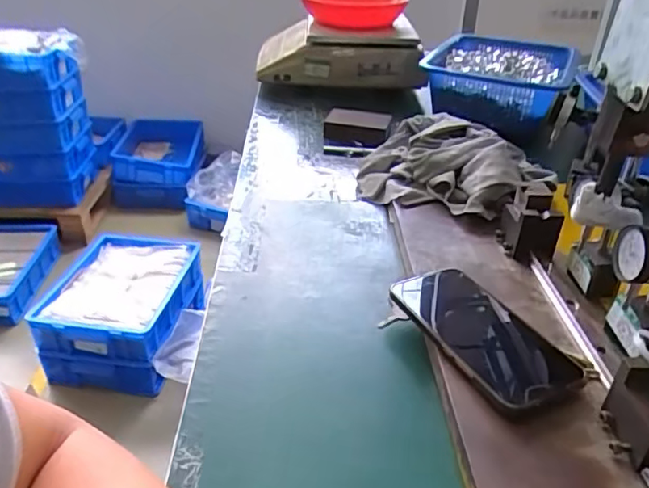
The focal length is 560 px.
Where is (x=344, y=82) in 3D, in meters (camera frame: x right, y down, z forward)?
(0.039, -0.319, 1.112)

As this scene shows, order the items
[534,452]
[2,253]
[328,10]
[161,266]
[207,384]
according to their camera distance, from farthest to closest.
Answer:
[2,253], [161,266], [328,10], [207,384], [534,452]

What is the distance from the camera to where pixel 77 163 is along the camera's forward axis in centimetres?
224.7

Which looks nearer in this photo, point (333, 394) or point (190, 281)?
point (333, 394)

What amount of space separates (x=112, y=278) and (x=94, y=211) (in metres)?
0.853

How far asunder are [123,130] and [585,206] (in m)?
2.658

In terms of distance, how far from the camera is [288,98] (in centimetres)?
111.2

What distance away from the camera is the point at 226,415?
1.340 feet

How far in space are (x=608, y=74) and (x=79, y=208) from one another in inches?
80.76

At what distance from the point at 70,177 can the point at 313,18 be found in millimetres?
1335

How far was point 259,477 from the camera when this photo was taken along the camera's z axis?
36.8cm

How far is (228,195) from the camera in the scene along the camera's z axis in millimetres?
2181

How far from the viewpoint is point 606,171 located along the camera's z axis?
0.387m

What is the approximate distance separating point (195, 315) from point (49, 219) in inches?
40.27

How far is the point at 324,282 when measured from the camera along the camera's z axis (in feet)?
1.830

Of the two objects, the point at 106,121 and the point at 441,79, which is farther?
the point at 106,121

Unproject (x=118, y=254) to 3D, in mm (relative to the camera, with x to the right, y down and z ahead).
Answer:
(-599, 29, 1638)

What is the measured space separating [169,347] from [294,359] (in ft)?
3.099

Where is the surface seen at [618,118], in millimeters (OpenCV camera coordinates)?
(189, -81, 363)

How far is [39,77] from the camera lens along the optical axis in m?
2.001

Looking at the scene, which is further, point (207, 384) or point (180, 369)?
point (180, 369)

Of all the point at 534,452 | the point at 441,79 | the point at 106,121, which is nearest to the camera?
the point at 534,452

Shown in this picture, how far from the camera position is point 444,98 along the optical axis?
3.050ft
